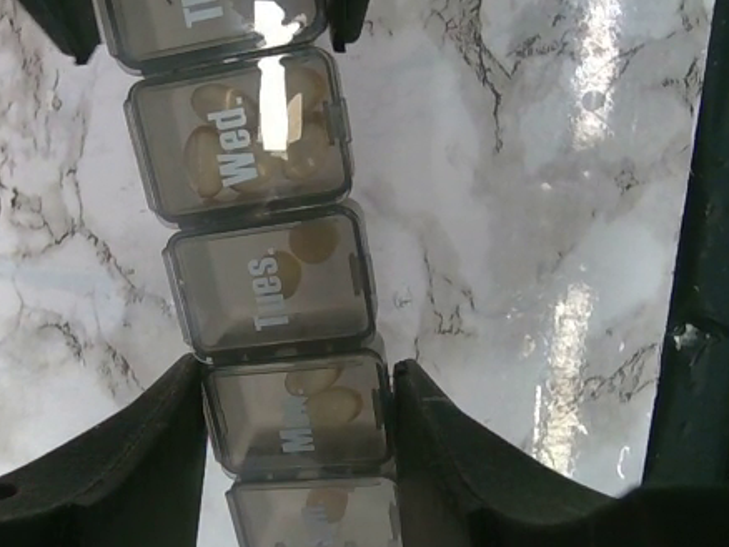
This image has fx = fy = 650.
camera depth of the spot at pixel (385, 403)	13.2 centimeters
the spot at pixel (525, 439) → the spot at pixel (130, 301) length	14.5 centimeters
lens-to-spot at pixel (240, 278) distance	12.6 centimeters
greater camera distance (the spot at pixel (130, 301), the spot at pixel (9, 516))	The spot at pixel (130, 301)
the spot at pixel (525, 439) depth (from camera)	22.1 centimeters
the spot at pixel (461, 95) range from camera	21.6 centimeters
